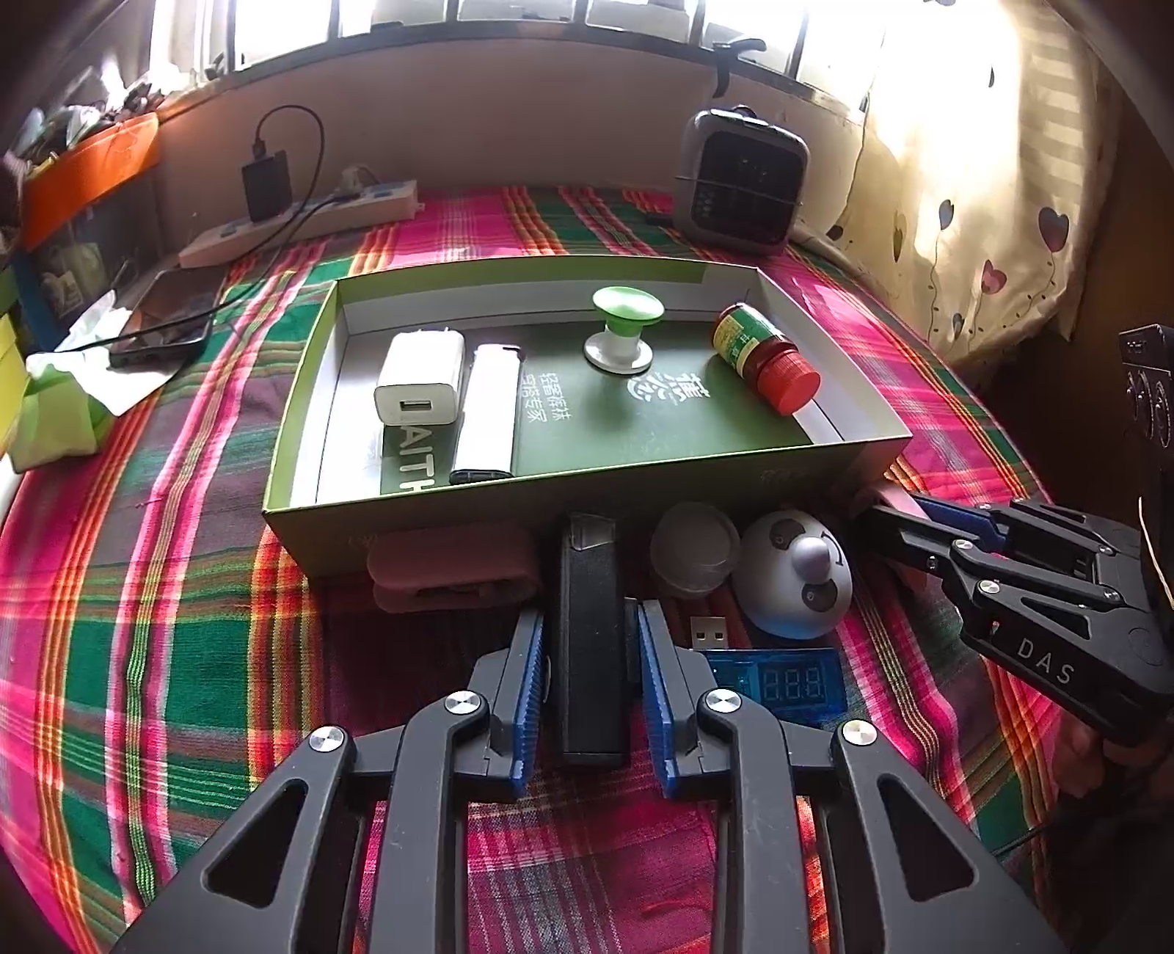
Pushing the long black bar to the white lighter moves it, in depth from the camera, farther
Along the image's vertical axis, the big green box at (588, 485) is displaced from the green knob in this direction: down.
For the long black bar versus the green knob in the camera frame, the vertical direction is down.
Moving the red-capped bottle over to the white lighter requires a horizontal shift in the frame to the left.
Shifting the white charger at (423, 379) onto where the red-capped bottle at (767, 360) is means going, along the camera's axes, 0.145 m right, 0.019 m up and 0.033 m forward.
